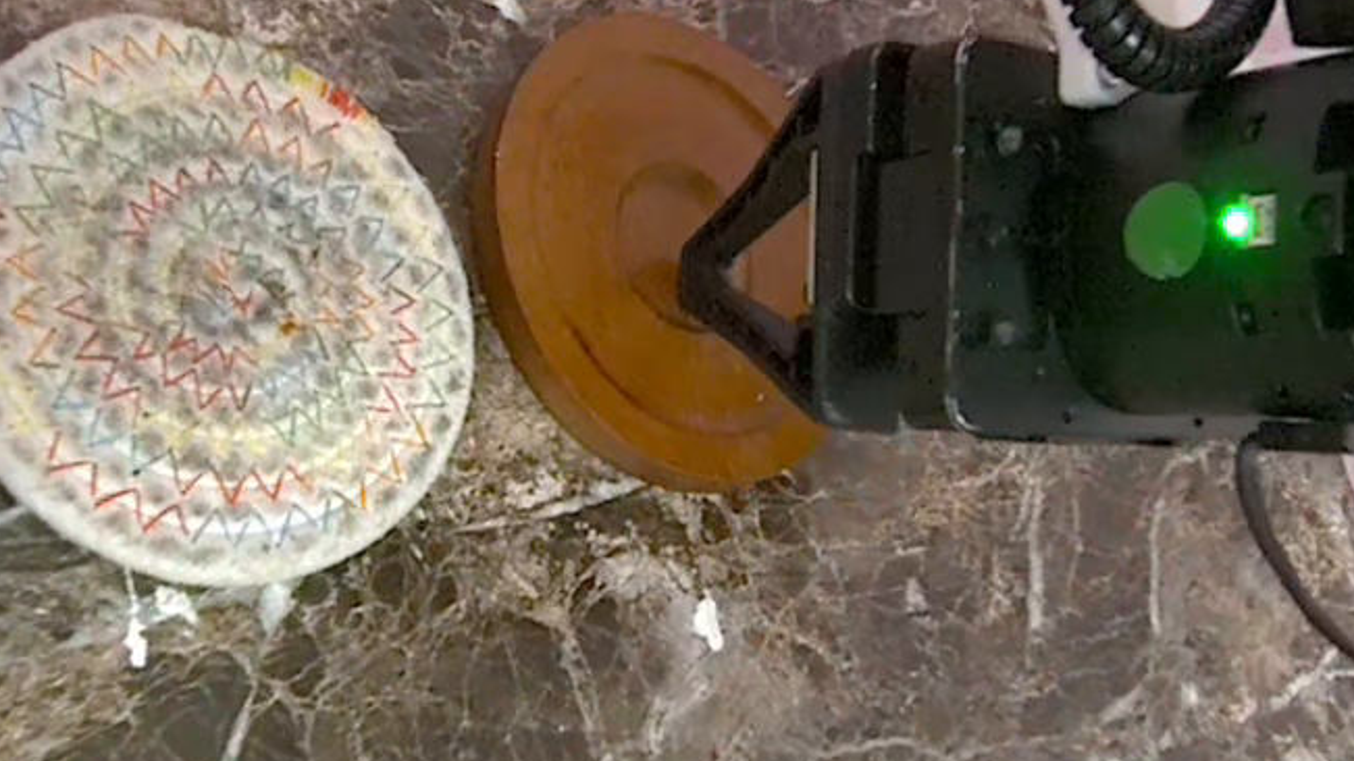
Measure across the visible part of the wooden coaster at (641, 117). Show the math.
Physical span ≈ 10.7 cm
Edges: (615, 15), (663, 485)
Span in pixels = sqrt((663 - 615)^2 + (485 - 15)^2) = 472 px
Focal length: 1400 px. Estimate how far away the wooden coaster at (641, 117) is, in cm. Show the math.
Distance from the camera = focal length * physical span / span in pixels = 1400 * 10.7 / 472 = 31.7 cm
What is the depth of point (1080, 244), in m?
0.24
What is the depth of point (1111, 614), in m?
0.40
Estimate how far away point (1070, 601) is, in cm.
39.1
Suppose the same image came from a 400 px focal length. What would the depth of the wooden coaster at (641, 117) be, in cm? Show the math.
Distance from the camera = focal length * physical span / span in pixels = 400 * 10.7 / 472 = 9.1 cm
